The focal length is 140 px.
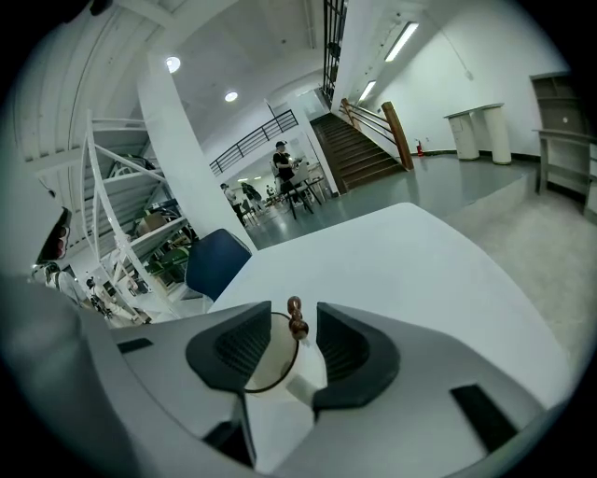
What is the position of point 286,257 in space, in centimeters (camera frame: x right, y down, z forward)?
(-4.1, 7.2, 44.9)

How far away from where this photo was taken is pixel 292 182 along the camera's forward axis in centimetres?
200.3

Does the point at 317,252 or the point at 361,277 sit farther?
the point at 317,252

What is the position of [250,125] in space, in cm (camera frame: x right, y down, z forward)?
(-211.4, -470.6, 499.7)

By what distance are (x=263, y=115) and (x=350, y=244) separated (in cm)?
699.2

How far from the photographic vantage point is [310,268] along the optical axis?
34.3 centimetres

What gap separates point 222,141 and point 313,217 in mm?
6154

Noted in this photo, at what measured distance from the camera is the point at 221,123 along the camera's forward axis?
479.0cm

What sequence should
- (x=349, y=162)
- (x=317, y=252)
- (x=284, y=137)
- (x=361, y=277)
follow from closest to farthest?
1. (x=361, y=277)
2. (x=317, y=252)
3. (x=349, y=162)
4. (x=284, y=137)

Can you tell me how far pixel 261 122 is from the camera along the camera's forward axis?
497.6 centimetres

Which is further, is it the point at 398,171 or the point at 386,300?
the point at 398,171

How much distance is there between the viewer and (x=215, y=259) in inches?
28.85

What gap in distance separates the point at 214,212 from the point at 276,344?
92.3 centimetres

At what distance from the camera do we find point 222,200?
36.46 inches

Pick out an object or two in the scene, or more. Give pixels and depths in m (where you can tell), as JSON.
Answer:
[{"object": "spoon", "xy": [297, 321]}, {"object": "pale cup", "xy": [265, 359], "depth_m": 0.176}]

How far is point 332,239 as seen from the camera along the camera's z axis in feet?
1.366

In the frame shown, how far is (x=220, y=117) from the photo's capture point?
15.213 ft

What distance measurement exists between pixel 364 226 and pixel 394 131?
9.284ft
